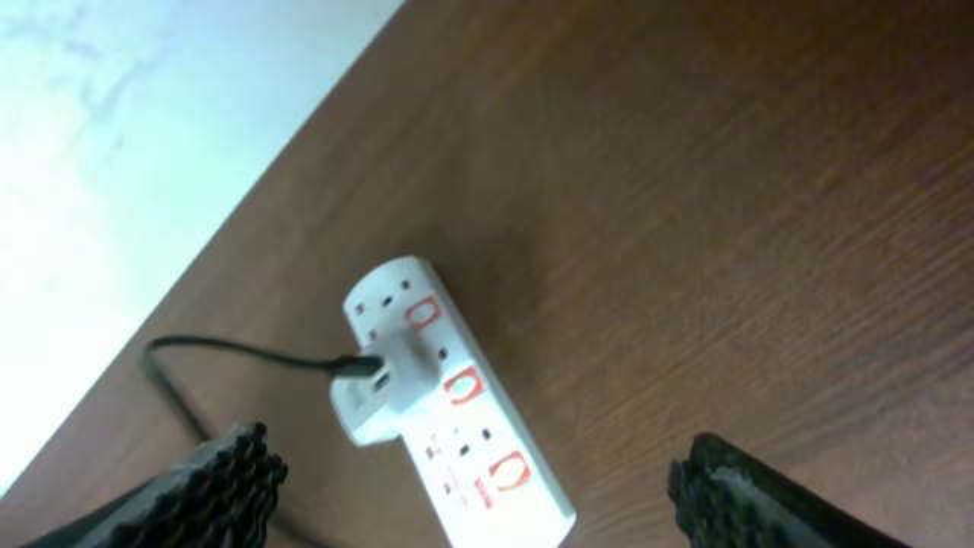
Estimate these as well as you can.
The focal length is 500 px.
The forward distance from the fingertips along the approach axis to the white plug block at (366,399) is 157 mm.
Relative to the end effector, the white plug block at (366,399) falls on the left.
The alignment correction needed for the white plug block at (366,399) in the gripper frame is 69 mm to the left and 115 mm down.
